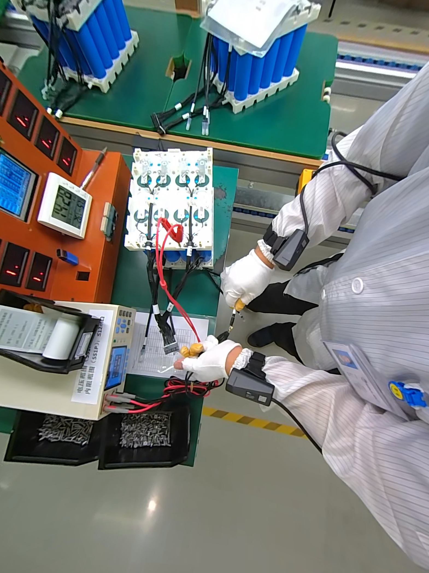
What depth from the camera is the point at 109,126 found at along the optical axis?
62.7 centimetres

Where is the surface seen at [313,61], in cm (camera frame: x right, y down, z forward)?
(32.5, -73.5, 67.9)

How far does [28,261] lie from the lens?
42.6 centimetres

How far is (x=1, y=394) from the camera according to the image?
414 millimetres

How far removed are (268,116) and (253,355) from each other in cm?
74.6

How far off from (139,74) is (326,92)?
2.001 ft

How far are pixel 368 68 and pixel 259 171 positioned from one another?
58.1cm

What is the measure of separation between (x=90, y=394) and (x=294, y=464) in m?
1.794

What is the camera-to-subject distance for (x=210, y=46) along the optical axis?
0.548 metres

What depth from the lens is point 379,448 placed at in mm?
233

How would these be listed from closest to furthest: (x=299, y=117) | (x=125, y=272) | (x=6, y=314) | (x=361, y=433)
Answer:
1. (x=361, y=433)
2. (x=6, y=314)
3. (x=125, y=272)
4. (x=299, y=117)

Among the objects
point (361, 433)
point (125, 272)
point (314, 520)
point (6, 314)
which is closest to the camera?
point (361, 433)

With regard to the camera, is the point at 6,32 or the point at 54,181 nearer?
the point at 54,181

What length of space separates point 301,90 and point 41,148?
78.2cm

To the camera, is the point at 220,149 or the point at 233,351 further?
the point at 220,149

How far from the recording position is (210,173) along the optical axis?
45.6 cm

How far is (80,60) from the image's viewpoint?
58.3 cm

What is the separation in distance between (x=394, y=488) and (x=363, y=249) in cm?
26.2

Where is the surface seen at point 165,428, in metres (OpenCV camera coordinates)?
(-0.116, 0.337, 0.492)

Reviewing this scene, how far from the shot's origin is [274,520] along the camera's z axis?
132.8cm

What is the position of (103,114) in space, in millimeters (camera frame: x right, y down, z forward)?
(-346, -534, 644)

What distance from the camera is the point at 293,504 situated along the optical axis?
53.72 inches

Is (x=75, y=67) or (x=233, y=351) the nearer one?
(x=233, y=351)
